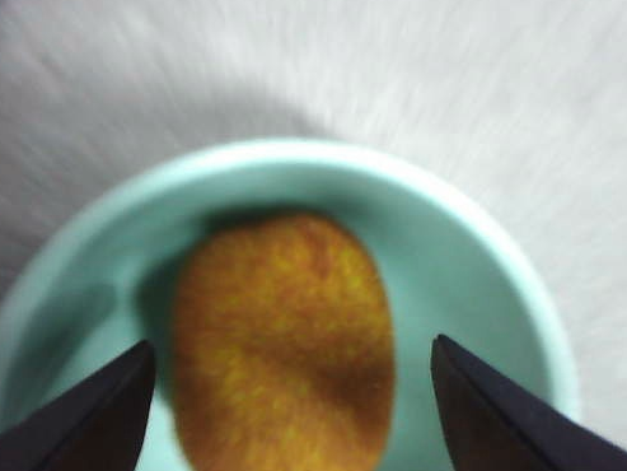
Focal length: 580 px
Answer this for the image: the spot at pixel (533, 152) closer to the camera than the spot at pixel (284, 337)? no
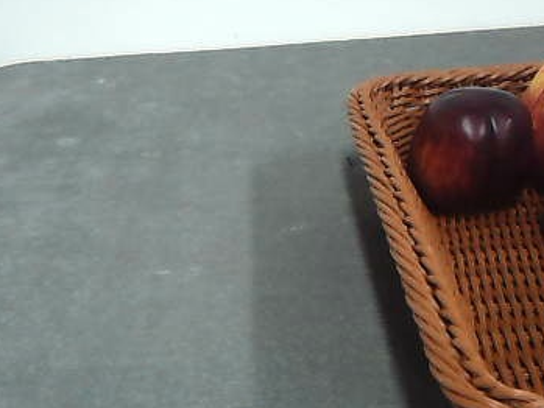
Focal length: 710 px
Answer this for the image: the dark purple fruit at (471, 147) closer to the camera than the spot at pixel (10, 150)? yes
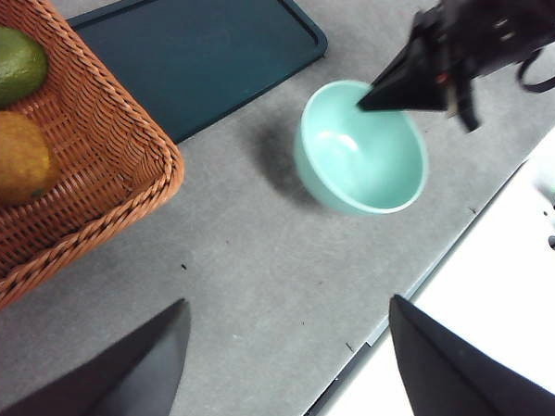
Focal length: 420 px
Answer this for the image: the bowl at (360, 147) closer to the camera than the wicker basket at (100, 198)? no
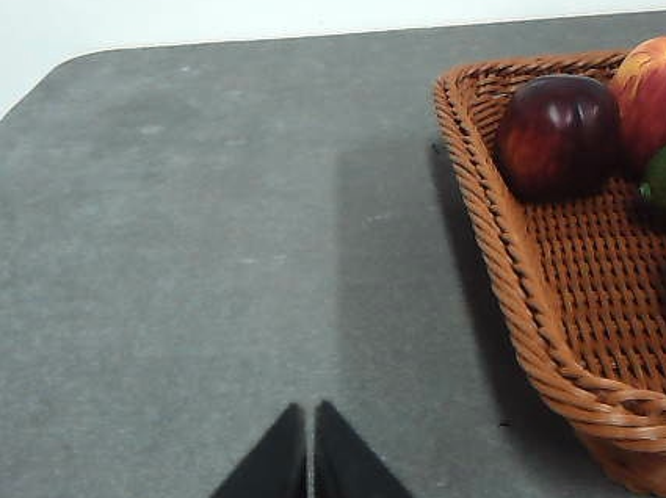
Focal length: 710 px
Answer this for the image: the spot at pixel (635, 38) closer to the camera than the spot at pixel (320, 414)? no
